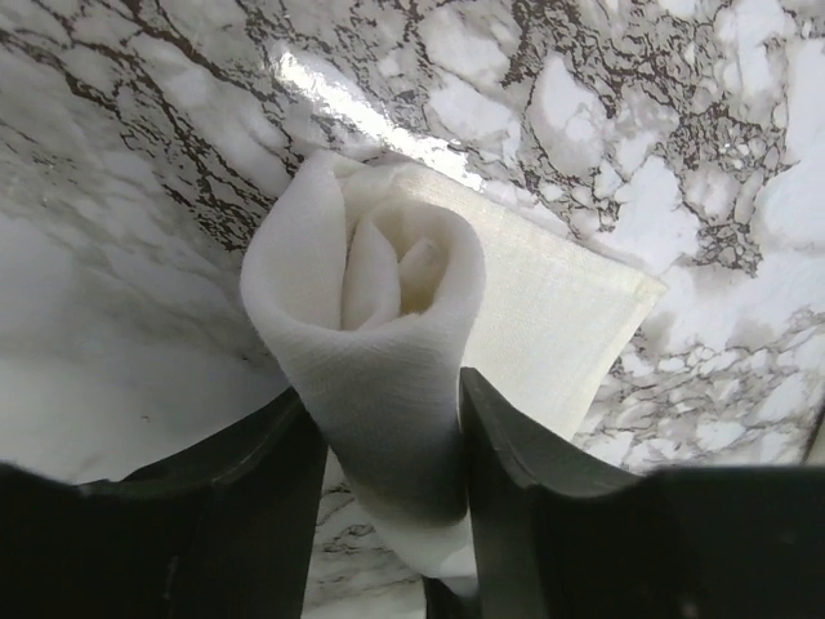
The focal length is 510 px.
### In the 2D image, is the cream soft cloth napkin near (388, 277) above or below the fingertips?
Above.

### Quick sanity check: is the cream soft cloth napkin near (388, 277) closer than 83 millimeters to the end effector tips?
Yes.

